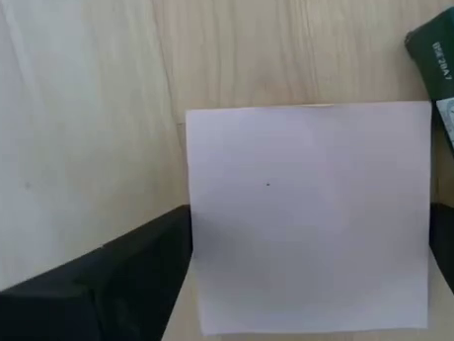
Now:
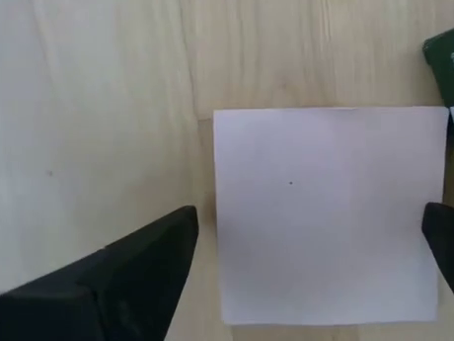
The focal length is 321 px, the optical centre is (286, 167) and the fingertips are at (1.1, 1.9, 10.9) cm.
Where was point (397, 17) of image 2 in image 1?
[377, 9]
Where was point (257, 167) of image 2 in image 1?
[235, 171]
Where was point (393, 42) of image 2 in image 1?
[375, 37]
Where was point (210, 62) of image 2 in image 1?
[186, 62]
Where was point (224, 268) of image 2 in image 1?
[203, 275]
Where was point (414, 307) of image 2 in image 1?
[404, 317]
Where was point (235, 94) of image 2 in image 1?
[212, 94]
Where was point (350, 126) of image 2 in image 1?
[333, 125]
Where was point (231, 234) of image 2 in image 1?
[209, 240]
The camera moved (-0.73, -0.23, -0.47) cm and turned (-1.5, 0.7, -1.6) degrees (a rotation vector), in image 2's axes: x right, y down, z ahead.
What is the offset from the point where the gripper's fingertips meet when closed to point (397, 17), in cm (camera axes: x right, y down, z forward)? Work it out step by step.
Match in image 1: (377, 9)
Lens distortion: small
With the camera's turn undone = (377, 9) rotated by (1.5, -0.7, 1.6) degrees = (378, 2)
Parallax in x = 378 - 397 = -19 px
Pixels from centre = 378 - 286 = 92 px
Depth = (focal length × move right - pixels from centre × move ahead) / parallax = (321 × (-0.73) - 92 × (-0.47)) / (-19) = (-234.33 - (-43.24)) / (-19) = -191.09 / (-19) = 10.1 cm
Right of the camera = (x - centre x) × depth / focal length = (397 - 286) × 10.1 / 321 = 3.5 cm
Down from the camera = (y - centre y) × depth / focal length = (17 - 167) × 10.1 / 321 = -4.7 cm
Offset = (right, down, depth) - fingertips = (3.5, -4.7, 10.1) - (1.1, 1.9, 10.9) = (2.4, -6.6, -0.8) cm
Between the fingers? no
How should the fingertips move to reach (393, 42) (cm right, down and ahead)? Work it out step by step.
Match in image 1: (375, 37)
Lens distortion: small
With the camera's turn undone = (375, 37) rotated by (1.5, -0.7, 1.6) degrees = (375, 30)
Parallax in x = 375 - 393 = -18 px
Pixels from centre = 375 - 286 = 89 px
Depth = (focal length × move right - pixels from centre × move ahead) / parallax = (321 × (-0.73) - 89 × (-0.47)) / (-18) = (-234.33 - (-41.83)) / (-18) = -192.5 / (-18) = 10.7 cm
Right of the camera = (x - centre x) × depth / focal length = (393 - 286) × 10.7 / 321 = 3.6 cm
Down from the camera = (y - centre y) × depth / focal length = (42 - 167) × 10.7 / 321 = -4.2 cm
Offset = (right, down, depth) - fingertips = (3.6, -4.2, 10.7) - (1.1, 1.9, 10.9) = (2.5, -6.1, -0.2) cm
Between the fingers? no
